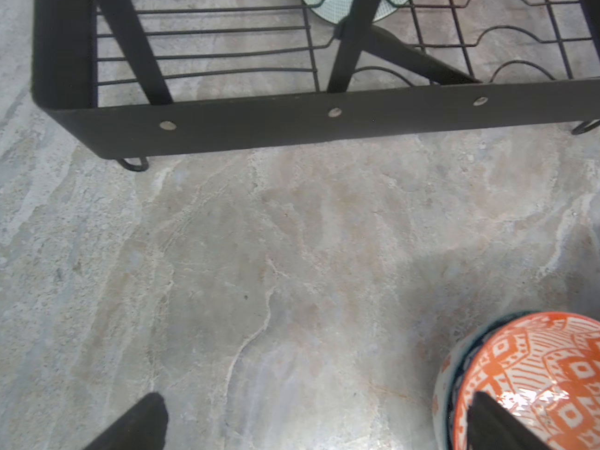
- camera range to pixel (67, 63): 19 cm
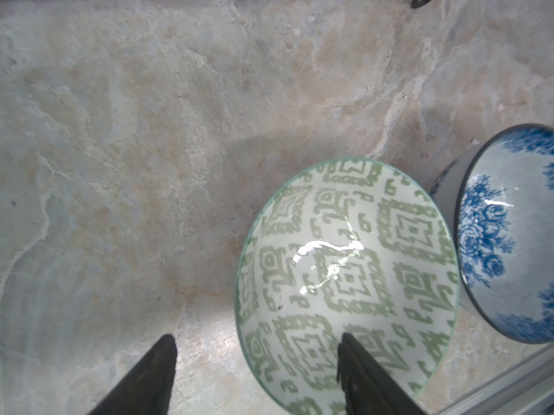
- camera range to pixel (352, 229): 16 cm
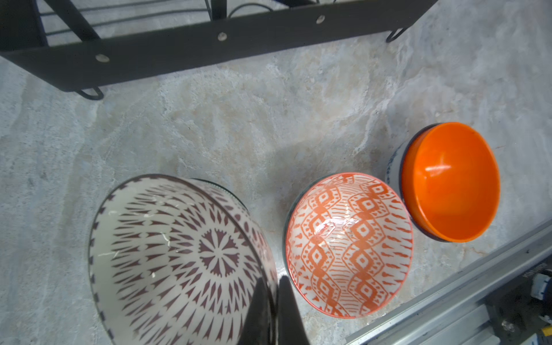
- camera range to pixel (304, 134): 24 cm
